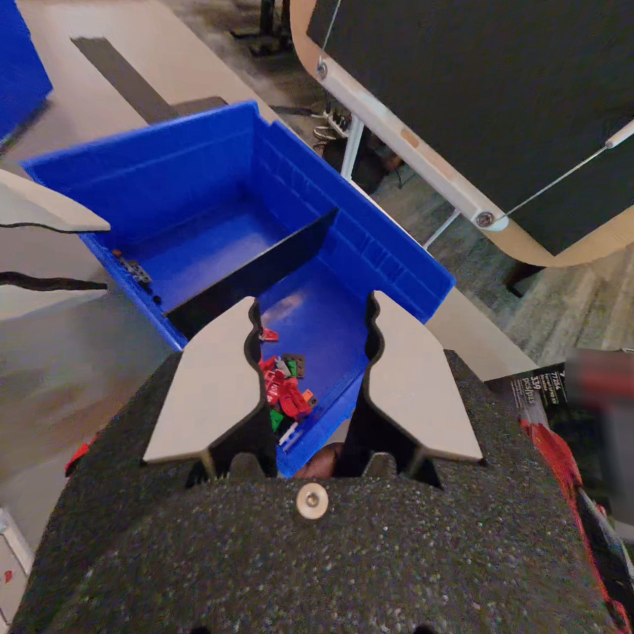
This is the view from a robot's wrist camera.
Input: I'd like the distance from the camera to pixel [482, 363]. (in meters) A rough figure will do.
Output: 0.35 meters.
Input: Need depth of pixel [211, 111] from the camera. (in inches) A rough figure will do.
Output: Close to 10 inches.
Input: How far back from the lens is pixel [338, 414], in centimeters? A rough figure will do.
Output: The camera is 21 centimeters from pixel [338, 414].
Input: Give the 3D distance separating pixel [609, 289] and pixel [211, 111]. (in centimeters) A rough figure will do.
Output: Straight line: 254 centimeters.
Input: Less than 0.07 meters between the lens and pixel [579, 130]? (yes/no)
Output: no
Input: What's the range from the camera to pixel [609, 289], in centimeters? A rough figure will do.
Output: Roughly 177 centimeters from the viewpoint.
